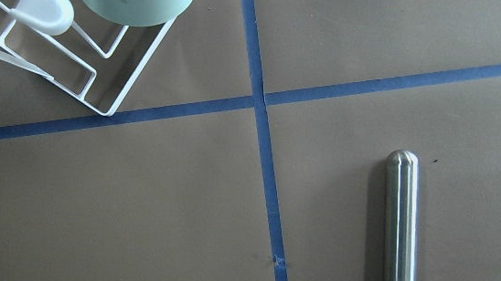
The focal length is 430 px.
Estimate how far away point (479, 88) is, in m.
0.343
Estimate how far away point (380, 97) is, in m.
0.344
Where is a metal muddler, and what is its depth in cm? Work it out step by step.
Position in the image: (402, 169)
Edge pixels: (385, 259), (416, 260)
Size in the image = √((416 − 385)² + (260 − 259)²) = 31 px
Actual size ≈ 2.4 cm
Depth = focal length × actual size ÷ size in the image = 430 × 2.4 ÷ 31 = 33.3 cm
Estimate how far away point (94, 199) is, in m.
0.348
